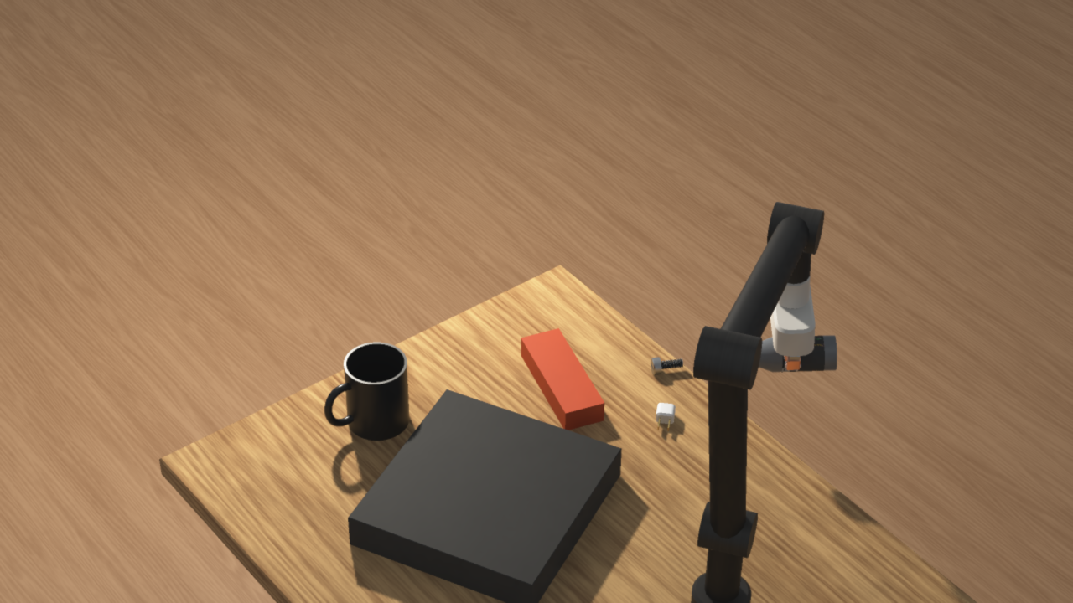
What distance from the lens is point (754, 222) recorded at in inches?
160.80

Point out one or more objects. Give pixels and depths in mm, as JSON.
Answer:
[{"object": "plug", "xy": [665, 414], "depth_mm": 2612}, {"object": "block", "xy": [562, 379], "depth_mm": 2640}]

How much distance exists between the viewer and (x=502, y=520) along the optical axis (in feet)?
7.96

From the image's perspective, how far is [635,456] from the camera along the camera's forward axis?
2.58 meters

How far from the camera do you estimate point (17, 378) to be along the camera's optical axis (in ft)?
12.19

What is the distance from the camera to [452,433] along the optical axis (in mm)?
2539

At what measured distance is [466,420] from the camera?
255.7 cm

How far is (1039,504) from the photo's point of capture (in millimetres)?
3495

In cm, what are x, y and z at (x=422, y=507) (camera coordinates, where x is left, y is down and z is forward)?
(13.5, 24.4, 244.1)

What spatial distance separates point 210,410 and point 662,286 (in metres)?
0.89

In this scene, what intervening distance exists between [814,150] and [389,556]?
2075 millimetres

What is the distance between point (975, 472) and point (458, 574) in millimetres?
1430

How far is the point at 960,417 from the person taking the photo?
144.01 inches

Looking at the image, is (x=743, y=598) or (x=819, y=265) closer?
(x=743, y=598)

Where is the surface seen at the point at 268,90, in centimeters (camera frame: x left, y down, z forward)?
(57.4, -45.4, 442.4)

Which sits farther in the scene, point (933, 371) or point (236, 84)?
point (236, 84)

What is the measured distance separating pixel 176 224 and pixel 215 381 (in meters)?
0.47

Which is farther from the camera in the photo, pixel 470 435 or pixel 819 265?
pixel 819 265
